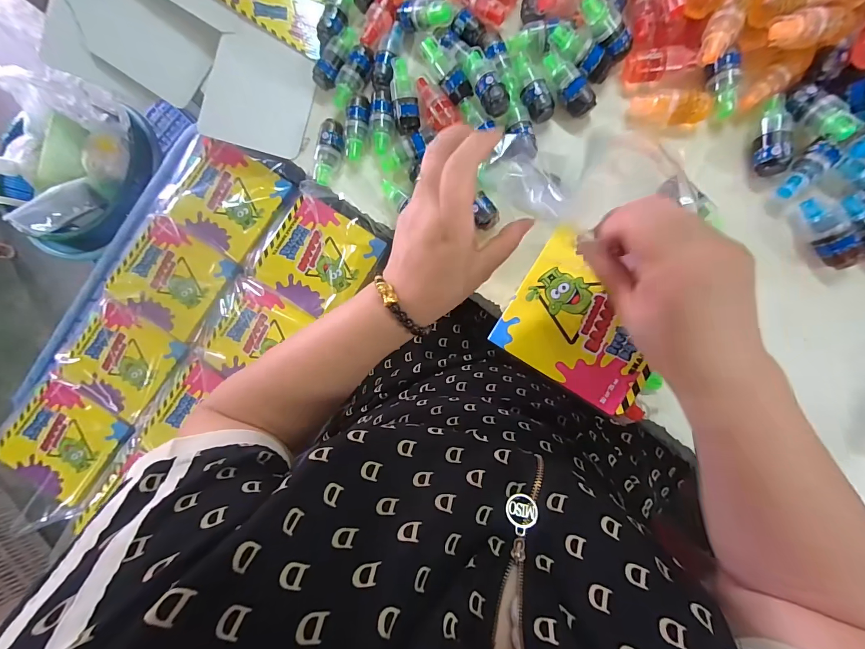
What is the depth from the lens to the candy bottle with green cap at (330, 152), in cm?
45.4
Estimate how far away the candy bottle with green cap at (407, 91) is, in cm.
43.3
